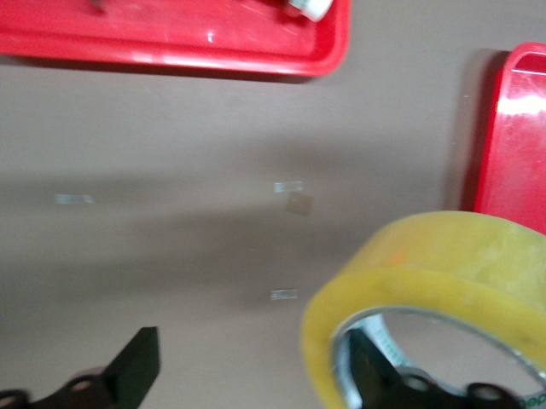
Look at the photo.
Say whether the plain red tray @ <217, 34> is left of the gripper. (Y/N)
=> Y
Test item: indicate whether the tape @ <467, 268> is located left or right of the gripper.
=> right
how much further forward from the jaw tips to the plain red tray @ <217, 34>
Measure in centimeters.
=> approximately 16.4 centimeters
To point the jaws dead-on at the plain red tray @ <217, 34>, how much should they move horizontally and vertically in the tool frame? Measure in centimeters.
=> left by 4.5 centimeters, up by 21.2 centimeters
